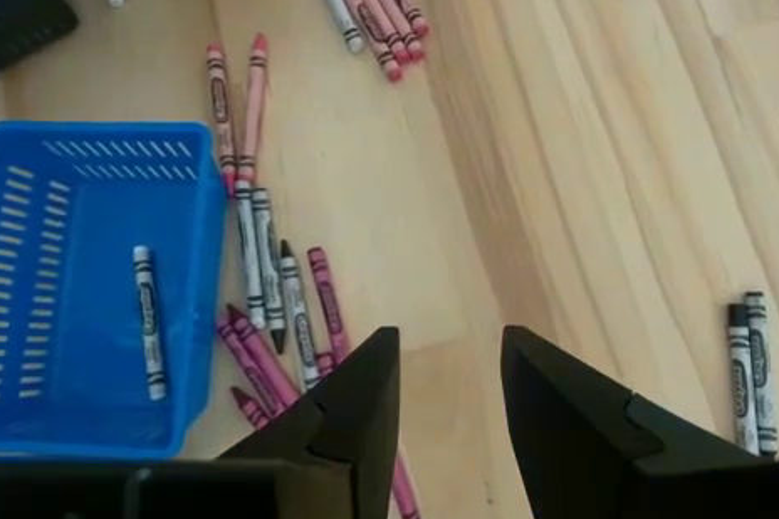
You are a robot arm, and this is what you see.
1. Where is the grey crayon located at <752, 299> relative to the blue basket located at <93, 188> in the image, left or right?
right
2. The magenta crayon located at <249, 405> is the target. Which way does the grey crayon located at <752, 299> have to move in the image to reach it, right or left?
left
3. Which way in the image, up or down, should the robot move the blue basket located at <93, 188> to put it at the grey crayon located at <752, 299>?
down
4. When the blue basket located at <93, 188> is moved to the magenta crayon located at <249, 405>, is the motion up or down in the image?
down
